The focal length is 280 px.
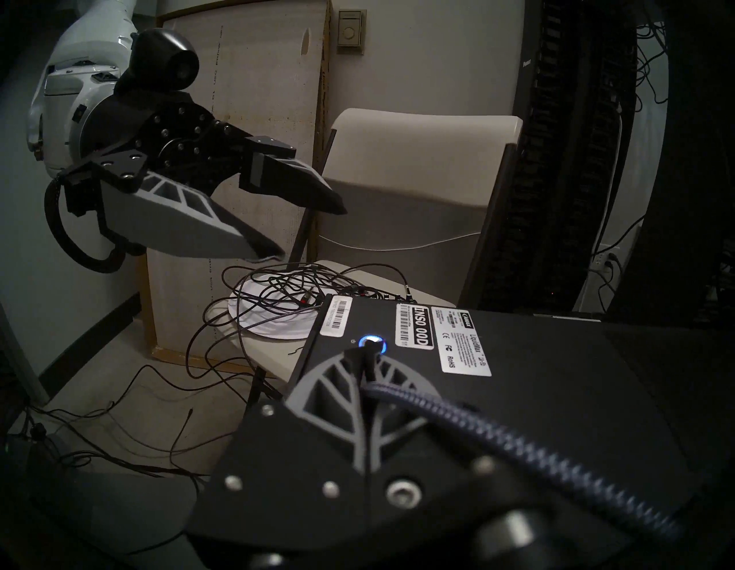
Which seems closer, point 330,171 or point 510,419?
point 510,419

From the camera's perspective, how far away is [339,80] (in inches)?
32.62

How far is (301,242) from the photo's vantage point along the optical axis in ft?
2.515

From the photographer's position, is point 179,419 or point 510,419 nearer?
point 510,419

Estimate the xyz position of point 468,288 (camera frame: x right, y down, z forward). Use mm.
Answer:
(208, 19, 547)

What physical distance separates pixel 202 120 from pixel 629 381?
1.085 feet

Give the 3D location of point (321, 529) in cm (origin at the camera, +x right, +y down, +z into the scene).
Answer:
(-0.8, 4.6, 4.4)

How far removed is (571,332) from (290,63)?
925 mm

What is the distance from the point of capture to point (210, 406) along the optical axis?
85.4 centimetres

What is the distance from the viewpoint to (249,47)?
719 mm

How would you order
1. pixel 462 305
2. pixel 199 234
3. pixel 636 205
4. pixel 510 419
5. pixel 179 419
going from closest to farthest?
pixel 199 234, pixel 510 419, pixel 462 305, pixel 179 419, pixel 636 205

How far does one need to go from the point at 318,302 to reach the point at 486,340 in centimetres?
43.3

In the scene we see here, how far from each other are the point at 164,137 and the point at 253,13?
3.003 ft

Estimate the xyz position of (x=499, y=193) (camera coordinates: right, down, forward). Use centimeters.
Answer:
(26.8, -16.7, 53.0)

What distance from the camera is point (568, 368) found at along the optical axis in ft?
0.551

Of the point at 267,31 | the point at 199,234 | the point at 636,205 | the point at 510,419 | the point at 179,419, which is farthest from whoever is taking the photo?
the point at 636,205

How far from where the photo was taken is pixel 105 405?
2.514 feet

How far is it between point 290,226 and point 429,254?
0.520m

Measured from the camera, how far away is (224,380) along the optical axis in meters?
0.949

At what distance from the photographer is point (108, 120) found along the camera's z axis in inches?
4.88

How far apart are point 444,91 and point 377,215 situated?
1.484 feet

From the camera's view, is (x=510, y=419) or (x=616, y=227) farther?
(x=616, y=227)

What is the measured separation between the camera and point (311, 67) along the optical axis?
731 millimetres
